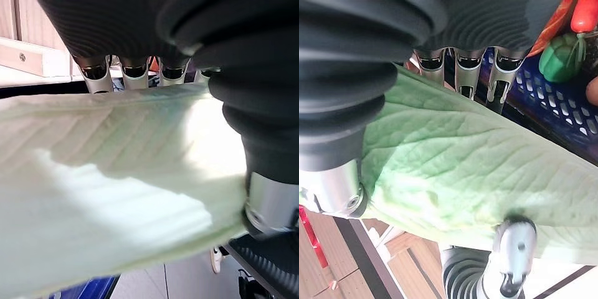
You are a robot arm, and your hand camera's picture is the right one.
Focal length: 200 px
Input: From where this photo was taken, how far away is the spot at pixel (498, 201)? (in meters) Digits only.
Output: 0.098
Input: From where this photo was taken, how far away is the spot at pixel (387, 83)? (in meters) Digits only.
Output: 0.063
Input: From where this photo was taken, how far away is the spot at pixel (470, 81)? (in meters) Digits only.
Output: 0.140
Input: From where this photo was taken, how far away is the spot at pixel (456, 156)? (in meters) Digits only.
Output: 0.093
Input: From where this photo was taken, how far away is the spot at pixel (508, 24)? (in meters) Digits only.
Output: 0.077
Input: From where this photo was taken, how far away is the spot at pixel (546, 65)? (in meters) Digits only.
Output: 0.428
